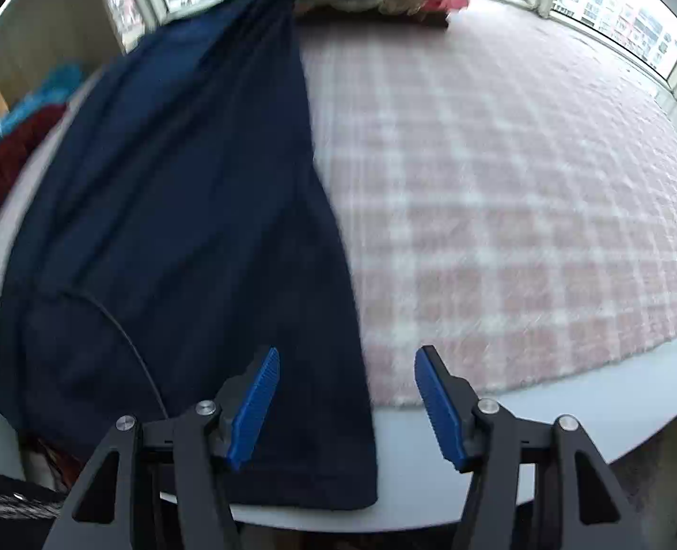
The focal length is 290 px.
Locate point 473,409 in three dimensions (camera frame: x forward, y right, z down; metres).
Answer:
(0.072, 0.039, 0.039)

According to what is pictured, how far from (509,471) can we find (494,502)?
1.0cm

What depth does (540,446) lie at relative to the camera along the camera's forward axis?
57 millimetres

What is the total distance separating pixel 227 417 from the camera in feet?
0.234

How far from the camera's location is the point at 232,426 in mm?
69

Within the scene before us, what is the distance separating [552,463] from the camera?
4.9 cm

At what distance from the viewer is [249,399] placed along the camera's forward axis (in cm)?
8.2

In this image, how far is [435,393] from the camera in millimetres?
86

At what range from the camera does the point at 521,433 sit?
0.208 feet

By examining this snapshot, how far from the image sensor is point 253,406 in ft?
0.275

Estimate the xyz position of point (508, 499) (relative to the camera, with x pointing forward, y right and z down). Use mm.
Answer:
(40, 36, 48)

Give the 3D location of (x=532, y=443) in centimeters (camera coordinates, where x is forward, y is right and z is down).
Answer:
(5.9, 5.4, 4.8)

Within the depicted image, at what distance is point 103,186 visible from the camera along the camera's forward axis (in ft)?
0.640
